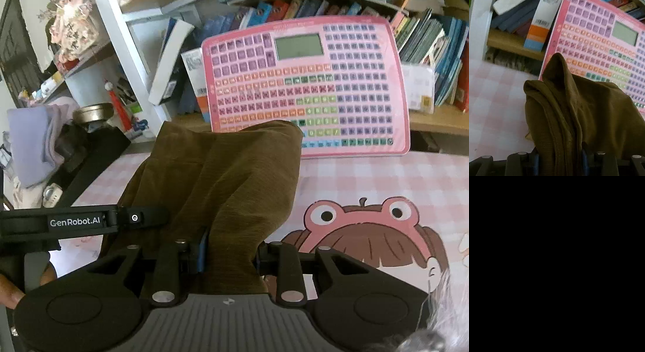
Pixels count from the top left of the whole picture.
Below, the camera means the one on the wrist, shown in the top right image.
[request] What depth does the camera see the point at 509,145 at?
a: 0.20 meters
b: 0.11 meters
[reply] a: 0.20 meters
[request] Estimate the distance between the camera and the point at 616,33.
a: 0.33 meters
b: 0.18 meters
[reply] a: 0.33 meters
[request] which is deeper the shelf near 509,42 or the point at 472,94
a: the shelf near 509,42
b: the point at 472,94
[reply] a: the shelf near 509,42
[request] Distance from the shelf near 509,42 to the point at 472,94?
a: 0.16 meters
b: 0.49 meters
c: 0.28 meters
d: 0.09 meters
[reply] a: 0.16 meters
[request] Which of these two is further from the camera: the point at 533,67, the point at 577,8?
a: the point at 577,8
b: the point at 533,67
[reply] b: the point at 533,67
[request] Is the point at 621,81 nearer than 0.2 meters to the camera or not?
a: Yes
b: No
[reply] b: No
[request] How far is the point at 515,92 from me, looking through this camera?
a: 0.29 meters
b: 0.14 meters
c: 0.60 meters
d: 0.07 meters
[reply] a: 0.29 meters
